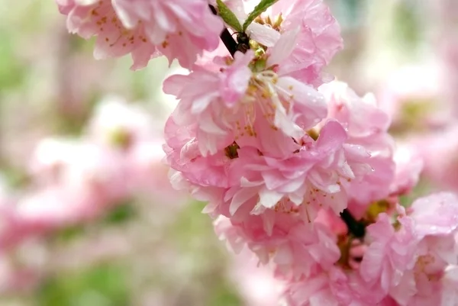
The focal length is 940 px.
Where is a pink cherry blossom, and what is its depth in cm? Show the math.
Pixel: (245, 102)
Endpoints: (178, 105), (321, 99)
Span in the image = sqrt((321 - 178)^2 + (105 - 99)^2) = 143 px
True span: about 3.5 cm
Distance from the camera = focal length * true span / span in the image = 940 * 3.5 / 143 = 23.0 cm
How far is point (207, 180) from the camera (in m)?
0.24
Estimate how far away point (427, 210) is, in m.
0.27
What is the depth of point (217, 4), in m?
0.23
